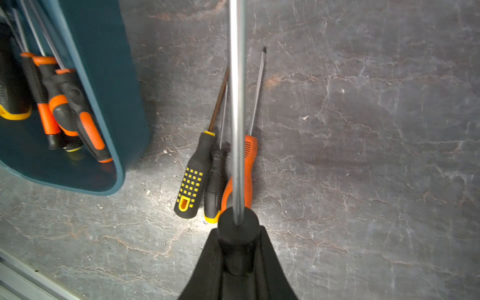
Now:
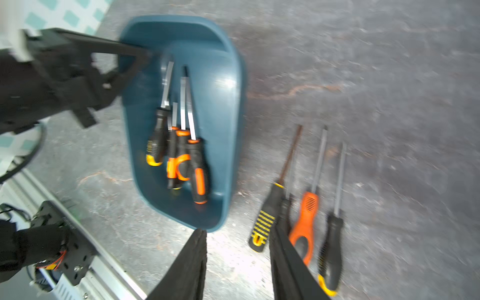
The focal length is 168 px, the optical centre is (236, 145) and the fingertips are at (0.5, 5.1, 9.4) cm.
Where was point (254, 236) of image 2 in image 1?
[180, 200]
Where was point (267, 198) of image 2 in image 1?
[195, 151]
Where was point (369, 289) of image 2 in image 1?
[316, 234]
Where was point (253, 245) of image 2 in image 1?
[179, 211]
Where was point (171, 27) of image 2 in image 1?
out of view
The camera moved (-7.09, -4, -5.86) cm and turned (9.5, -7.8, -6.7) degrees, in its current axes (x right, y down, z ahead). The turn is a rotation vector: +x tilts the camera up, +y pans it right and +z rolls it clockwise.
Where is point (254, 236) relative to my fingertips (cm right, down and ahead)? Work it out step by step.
Match in image 1: (180, 200)
Lens distortion: small
With the camera's turn undone = (180, 200) rotated by (-9.5, 7.8, 6.7) degrees = (194, 224)
Shift in x = 194 - 254 = -60 px
Pixels from centre = 194 - 236 = -42 px
Depth = (focal length · move right - pixels from centre · move ahead) / shift = (168 · (-7.09) - (-42) · (-5.86)) / (-60) = (-1191.12 - 246.12) / (-60) = -1437.24 / (-60) = 24.0 cm
Right of the camera ≈ 2.5 cm
Down from the camera ≈ 12.1 cm
Offset = (right, down, depth) - fingertips = (2.5, 12.1, 24.0) - (0.5, 5.1, 9.4) = (2.0, 7.0, 14.6) cm
If I closed now, would that point be between the fingertips? no
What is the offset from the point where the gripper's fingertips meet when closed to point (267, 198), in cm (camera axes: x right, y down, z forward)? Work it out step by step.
Match in image 1: (195, 151)
Lens distortion: small
With the camera's turn undone = (195, 151) rotated by (-9.5, 7.8, 6.7) degrees = (216, 175)
Shift in x = 216 - 267 = -51 px
Pixels from centre = 216 - 236 = -20 px
Depth = (focal length · move right - pixels from centre · move ahead) / shift = (168 · (-7.09) - (-20) · (-5.86)) / (-51) = (-1191.12 - 117.2) / (-51) = -1308.32 / (-51) = 25.7 cm
Right of the camera ≈ 4.8 cm
Down from the camera ≈ 7.5 cm
Offset = (right, down, depth) - fingertips = (4.8, 7.5, 25.7) - (0.5, 5.1, 9.4) = (4.3, 2.4, 16.3) cm
If I closed now, would that point be between the fingertips? no
